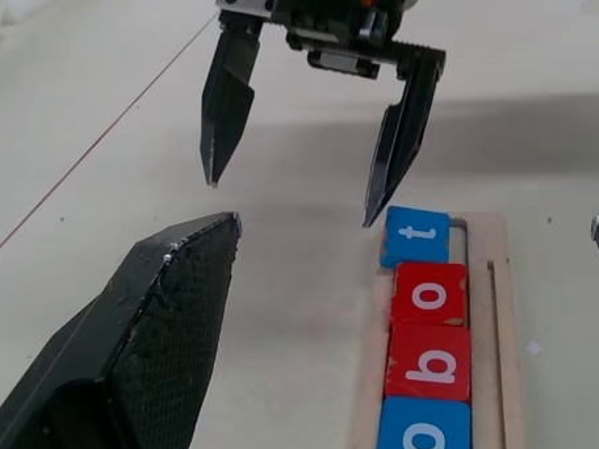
lens-to-wooden tray @ (506,309) distance - 8 inches
distance camera to the letter blocks @ (428,342) - 8 inches
